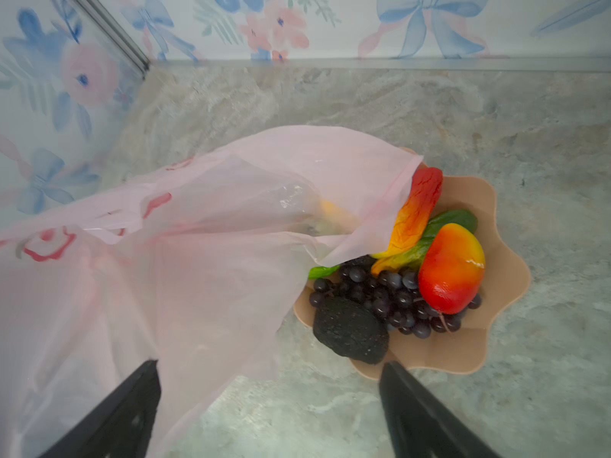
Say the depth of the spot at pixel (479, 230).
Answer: 0.321 meters
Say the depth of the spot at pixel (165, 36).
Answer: 0.577 meters
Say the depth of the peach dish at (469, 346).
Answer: 0.286 meters
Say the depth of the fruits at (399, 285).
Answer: 0.302 meters
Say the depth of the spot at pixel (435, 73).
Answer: 0.448 meters
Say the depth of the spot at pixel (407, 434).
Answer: 0.085 meters
